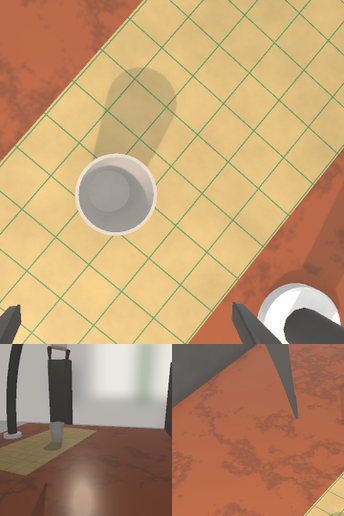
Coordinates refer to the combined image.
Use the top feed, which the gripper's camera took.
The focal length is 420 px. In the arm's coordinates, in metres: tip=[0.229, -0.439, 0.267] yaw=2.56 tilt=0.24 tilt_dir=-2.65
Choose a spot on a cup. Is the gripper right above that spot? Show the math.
Cup: at (116, 194)
Where the gripper would land: (94, 225)
Error right in the image ~ 0.026 m
Error up in the image ~ 0.023 m
Image right, in the arm's axes = (cos(yaw), sin(yaw)) = (cos(2.56), sin(2.56)) = (-0.836, 0.549)
Image up, in the arm's axes = (-sin(yaw), cos(yaw)) = (-0.549, -0.836)
Move = error right * image right + error up * image up = 0.026 * (-0.836, 0.549) + 0.023 * (-0.549, -0.836) = (-0.034, -0.005) m
Goal = tip + move = (0.229, -0.439) + (-0.034, -0.005) = (0.195, -0.444) m
Distance to move = sqrt((-0.034)**2 + (-0.005)**2) = 0.034 m
Lined up (within 0.02 m)? 0.034 >= 0.02, so no
